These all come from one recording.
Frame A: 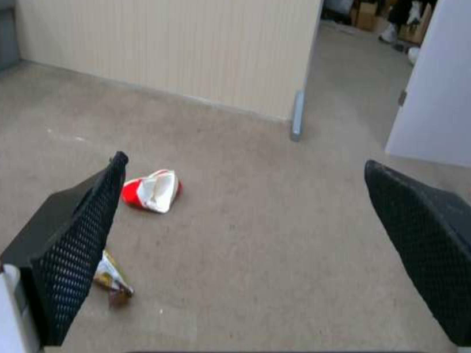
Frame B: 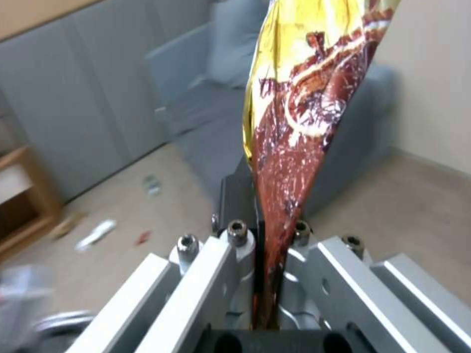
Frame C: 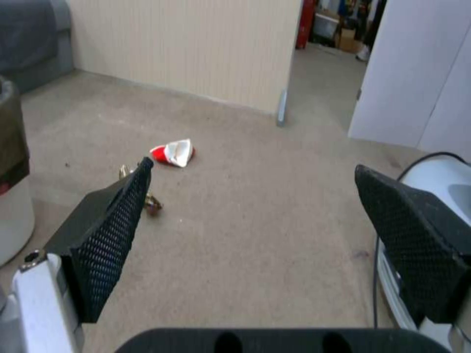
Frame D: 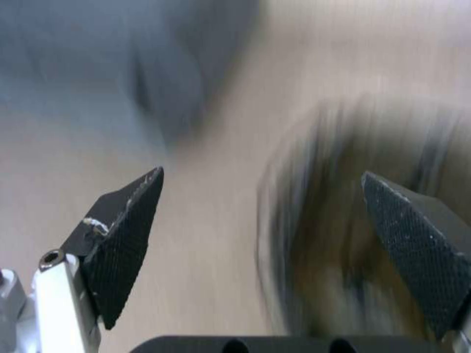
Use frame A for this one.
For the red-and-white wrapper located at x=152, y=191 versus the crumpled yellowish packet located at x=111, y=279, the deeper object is the red-and-white wrapper.
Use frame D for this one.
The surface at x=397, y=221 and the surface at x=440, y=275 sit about 2.0 cm from each other.
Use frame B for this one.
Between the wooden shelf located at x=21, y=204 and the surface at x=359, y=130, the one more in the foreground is the surface at x=359, y=130.
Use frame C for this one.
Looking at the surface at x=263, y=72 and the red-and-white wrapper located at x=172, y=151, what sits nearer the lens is the red-and-white wrapper located at x=172, y=151.
